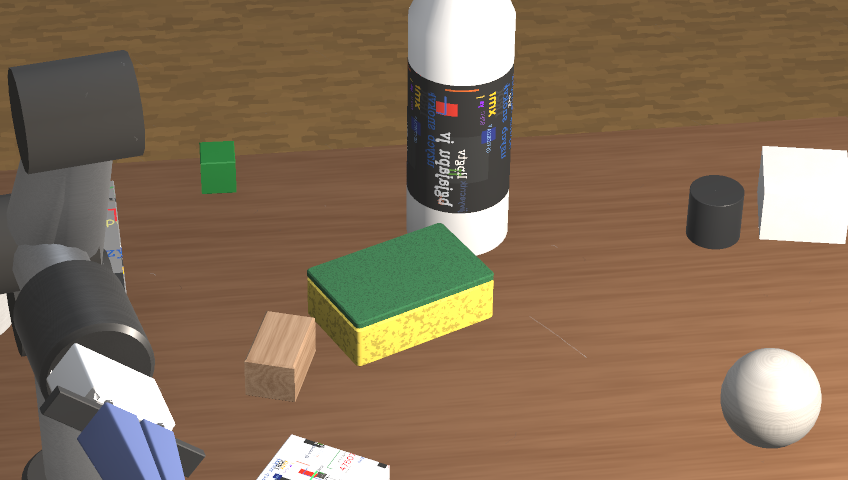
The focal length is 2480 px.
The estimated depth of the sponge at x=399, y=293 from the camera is 172 centimeters.
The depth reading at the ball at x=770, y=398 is 161 centimeters.
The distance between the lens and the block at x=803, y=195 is 182 centimeters.
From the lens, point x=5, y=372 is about 171 centimeters away.
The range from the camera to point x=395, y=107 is 327 centimeters.
